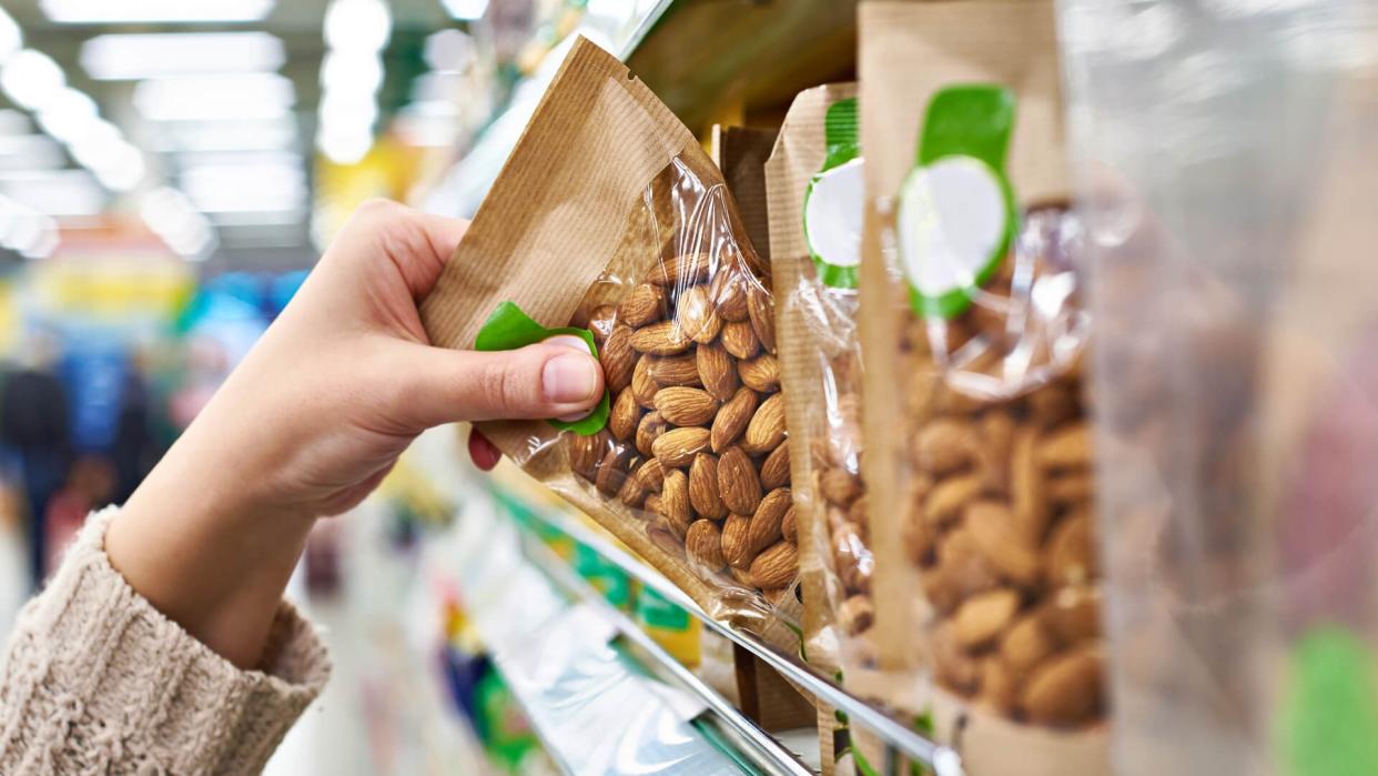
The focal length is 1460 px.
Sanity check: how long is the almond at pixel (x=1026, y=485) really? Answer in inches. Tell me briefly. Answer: About 0.9 inches, I think.
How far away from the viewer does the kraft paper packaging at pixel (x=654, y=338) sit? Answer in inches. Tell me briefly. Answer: 17.4 inches or so.
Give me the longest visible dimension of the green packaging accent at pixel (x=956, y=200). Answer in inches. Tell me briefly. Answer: Around 1.9 inches long.
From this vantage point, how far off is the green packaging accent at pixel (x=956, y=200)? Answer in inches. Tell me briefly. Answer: 11.9 inches from the camera.
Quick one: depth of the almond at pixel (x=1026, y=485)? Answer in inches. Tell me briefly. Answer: Close to 11.5 inches.
